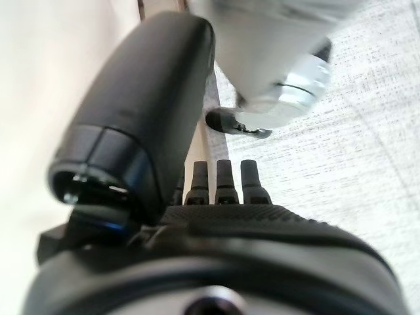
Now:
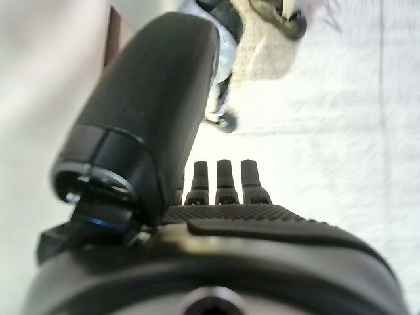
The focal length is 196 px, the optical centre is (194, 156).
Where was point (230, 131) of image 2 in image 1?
[265, 137]
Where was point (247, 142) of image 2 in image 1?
[285, 144]
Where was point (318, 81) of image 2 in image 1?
[344, 67]
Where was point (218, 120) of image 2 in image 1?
[251, 131]
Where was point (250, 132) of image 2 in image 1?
[286, 134]
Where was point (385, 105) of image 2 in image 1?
out of view
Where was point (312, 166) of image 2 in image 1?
[358, 154]
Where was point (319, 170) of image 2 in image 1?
[366, 157]
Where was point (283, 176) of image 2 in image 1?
[331, 170]
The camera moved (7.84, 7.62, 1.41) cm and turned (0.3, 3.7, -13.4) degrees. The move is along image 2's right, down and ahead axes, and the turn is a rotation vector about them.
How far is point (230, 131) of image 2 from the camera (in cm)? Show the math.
In image 1: (265, 137)
Lens distortion: small
With the camera's turn undone = (265, 137) rotated by (-0.3, -3.7, 13.4) degrees = (253, 154)
Shift in x = 253 − 230 = 23 px
Pixels from centre = 253 − 194 = 59 px
Depth = (focal length × move right − pixels from centre × move ahead) / shift = (196 × 7.84 − 59 × 1.41) / 23 = (1536.64 − 83.19) / 23 = 1453.45 / 23 = 63.2 cm
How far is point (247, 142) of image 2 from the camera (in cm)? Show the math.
In image 1: (285, 144)
Lens distortion: small
With the camera's turn undone = (285, 144) rotated by (-0.3, -3.7, 13.4) degrees = (270, 165)
Shift in x = 270 − 247 = 23 px
Pixels from centre = 270 − 194 = 76 px
Depth = (focal length × move right − pixels from centre × move ahead) / shift = (196 × 7.84 − 76 × 1.41) / 23 = (1536.64 − 107.16) / 23 = 1429.48 / 23 = 62.2 cm
